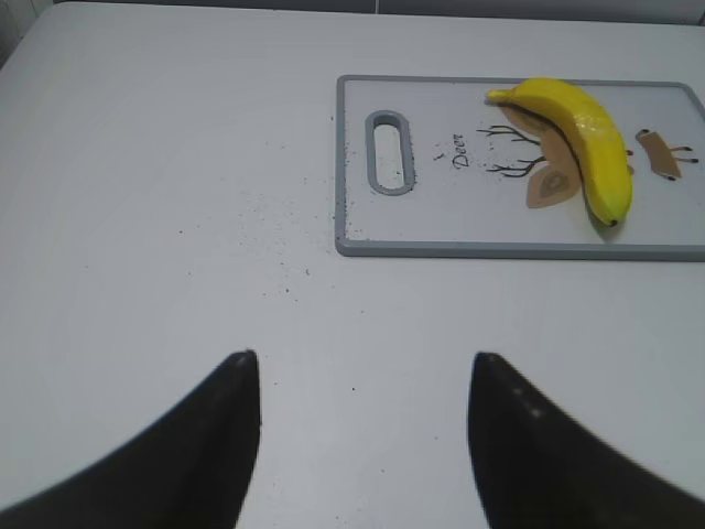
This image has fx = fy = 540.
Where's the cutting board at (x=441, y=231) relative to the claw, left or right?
Right.
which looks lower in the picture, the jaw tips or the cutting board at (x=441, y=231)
The jaw tips.
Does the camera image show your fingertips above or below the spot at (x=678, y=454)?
Above.
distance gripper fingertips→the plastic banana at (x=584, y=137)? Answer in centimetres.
40 cm.
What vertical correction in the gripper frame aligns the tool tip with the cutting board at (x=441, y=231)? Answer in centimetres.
Down by 6 cm.
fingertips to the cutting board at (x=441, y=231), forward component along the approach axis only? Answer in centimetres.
30 cm.
